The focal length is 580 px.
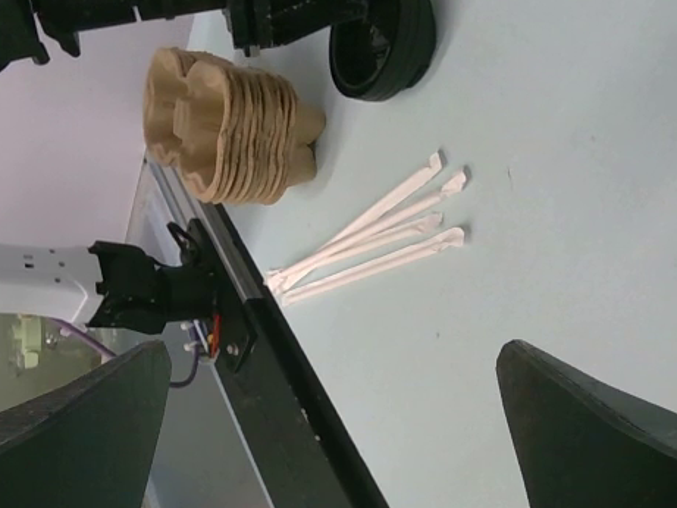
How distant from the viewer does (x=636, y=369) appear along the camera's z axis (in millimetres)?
281

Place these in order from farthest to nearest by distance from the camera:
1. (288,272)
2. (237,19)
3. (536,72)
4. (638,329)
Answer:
(288,272) → (237,19) → (536,72) → (638,329)

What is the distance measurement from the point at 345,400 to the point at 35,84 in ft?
1.88

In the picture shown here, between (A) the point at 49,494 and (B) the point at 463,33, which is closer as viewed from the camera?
(A) the point at 49,494

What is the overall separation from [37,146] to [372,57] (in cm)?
57.5

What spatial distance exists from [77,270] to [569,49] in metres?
0.46

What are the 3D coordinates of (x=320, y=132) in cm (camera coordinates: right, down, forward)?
(-1.5, -10.2, 49.3)

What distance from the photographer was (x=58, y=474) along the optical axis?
0.09m

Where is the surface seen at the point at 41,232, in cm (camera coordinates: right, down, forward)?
(-45.8, -3.2, 88.2)

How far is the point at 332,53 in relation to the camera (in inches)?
16.79

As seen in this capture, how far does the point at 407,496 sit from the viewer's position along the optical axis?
0.42 meters

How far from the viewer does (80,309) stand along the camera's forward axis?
0.55 meters

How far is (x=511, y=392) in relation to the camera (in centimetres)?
13.8

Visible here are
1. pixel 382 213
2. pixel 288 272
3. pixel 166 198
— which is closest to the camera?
pixel 382 213

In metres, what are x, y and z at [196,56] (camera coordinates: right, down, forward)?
(-0.128, -0.177, 0.523)

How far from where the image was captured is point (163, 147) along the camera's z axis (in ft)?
1.84

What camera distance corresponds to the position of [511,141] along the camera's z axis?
342 millimetres

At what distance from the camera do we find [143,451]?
0.13m

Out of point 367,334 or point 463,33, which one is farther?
point 367,334

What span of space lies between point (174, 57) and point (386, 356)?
320mm

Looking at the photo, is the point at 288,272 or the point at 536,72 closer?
the point at 536,72

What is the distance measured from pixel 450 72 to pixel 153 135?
0.32 meters

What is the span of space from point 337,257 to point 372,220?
53 mm
